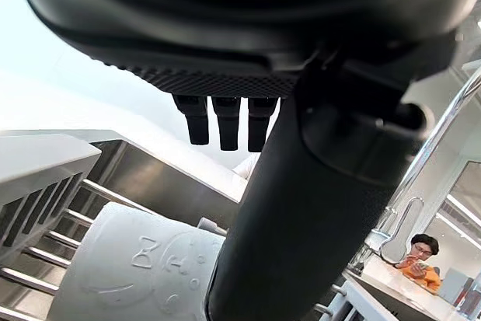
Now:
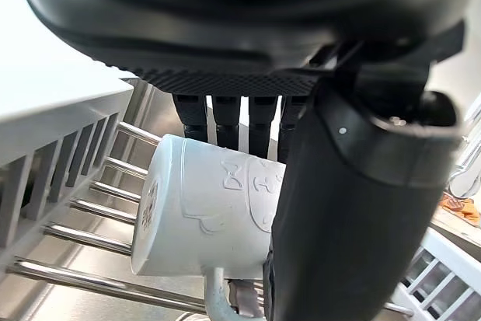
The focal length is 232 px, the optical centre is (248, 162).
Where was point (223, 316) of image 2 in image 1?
out of view
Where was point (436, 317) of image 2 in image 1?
out of view
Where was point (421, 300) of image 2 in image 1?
out of view
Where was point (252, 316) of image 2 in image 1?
out of view
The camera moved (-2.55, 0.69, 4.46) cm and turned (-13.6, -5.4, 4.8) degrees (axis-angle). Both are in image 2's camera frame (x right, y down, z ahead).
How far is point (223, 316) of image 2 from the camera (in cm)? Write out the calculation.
Match in image 1: out of view, so can't triangulate
Depth ≈ 9.1 cm
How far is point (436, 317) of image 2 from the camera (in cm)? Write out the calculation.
Match in image 1: out of view, so can't triangulate
Depth ≈ 21.8 cm
